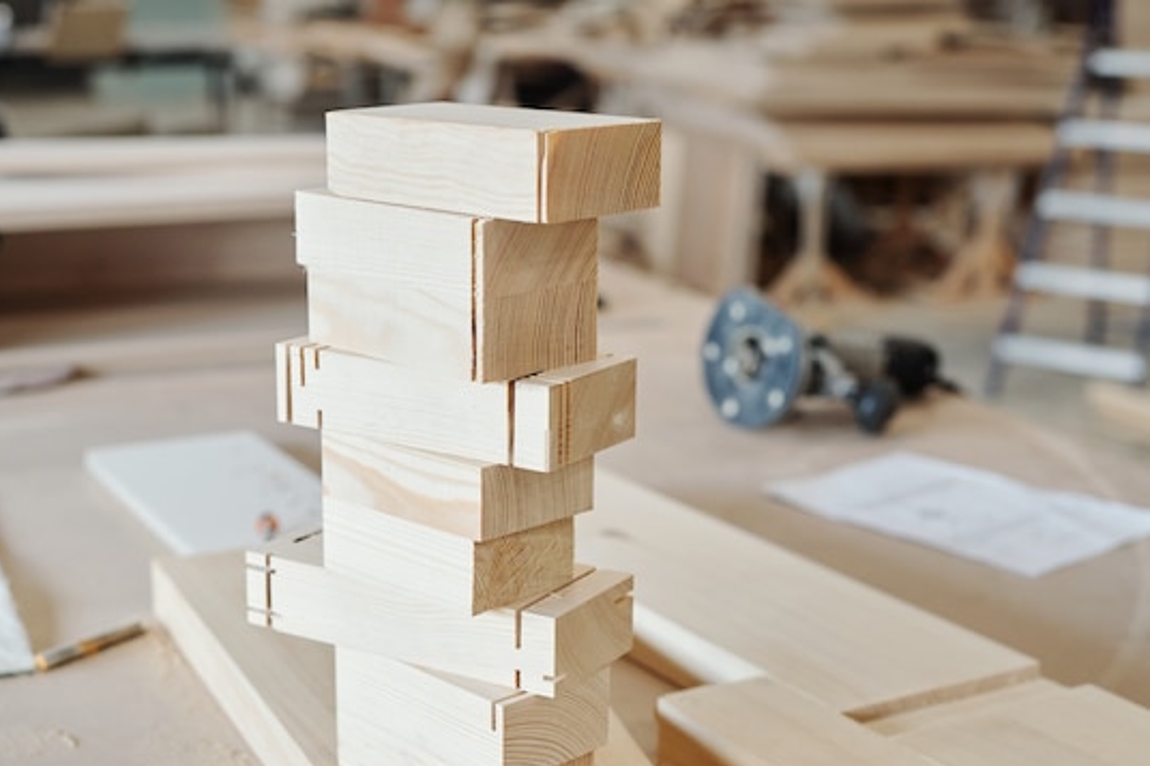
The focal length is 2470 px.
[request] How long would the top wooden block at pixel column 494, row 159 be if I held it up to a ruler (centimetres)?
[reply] approximately 16.5 cm
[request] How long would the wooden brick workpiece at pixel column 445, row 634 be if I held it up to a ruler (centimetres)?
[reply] approximately 20.5 cm
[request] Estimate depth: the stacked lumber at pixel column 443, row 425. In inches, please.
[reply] approximately 50.3 in
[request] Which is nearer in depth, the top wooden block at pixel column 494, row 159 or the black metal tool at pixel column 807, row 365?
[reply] the top wooden block
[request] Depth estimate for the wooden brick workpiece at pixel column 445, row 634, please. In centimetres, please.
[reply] approximately 130.2 cm
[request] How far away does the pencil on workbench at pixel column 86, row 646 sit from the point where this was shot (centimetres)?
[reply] approximately 161.7 cm
